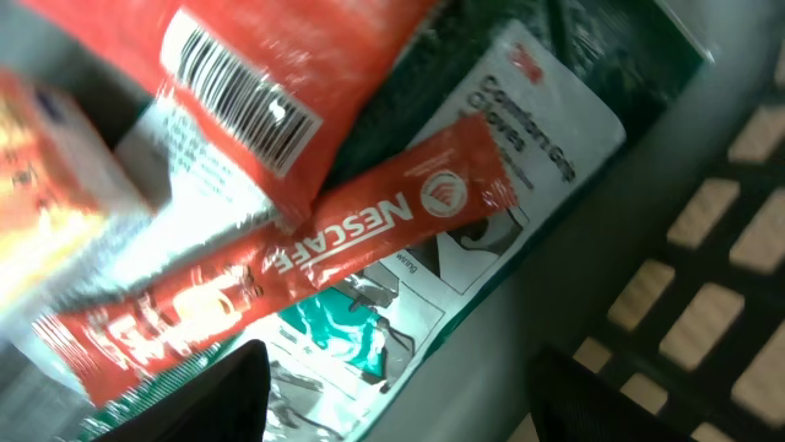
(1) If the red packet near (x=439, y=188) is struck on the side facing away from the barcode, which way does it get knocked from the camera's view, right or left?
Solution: left
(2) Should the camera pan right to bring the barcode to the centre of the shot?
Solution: no
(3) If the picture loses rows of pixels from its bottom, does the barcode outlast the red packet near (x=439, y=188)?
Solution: yes
